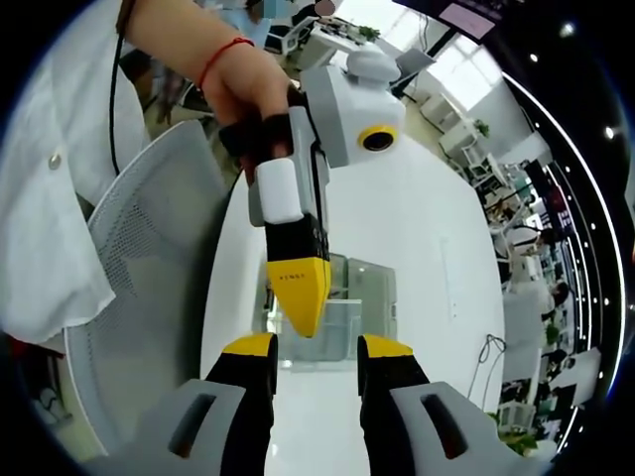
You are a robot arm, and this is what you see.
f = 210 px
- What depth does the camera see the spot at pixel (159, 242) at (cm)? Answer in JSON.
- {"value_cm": 19.6}
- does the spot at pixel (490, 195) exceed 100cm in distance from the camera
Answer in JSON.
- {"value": true}
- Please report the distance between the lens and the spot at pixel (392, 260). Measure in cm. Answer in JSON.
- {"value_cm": 43.3}
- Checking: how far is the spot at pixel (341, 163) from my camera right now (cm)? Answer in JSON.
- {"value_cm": 15.9}
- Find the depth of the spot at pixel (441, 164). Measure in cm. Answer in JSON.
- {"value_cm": 82.5}
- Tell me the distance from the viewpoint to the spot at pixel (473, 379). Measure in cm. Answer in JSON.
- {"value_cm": 43.8}
